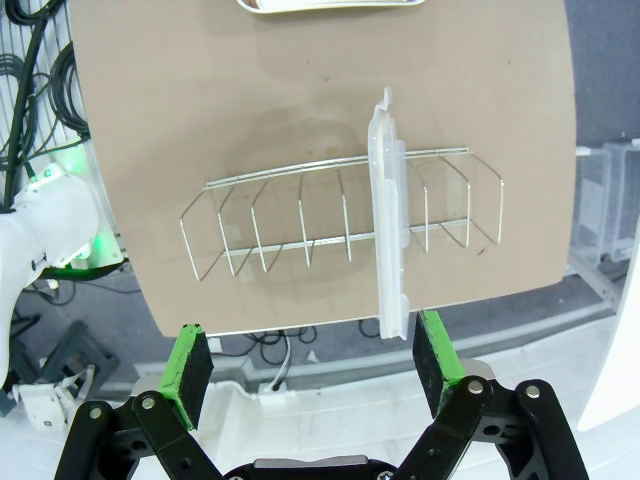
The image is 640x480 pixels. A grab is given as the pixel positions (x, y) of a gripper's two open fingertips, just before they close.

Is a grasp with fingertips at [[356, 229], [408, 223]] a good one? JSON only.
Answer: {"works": true}

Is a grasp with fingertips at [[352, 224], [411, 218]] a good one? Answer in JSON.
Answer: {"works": true}

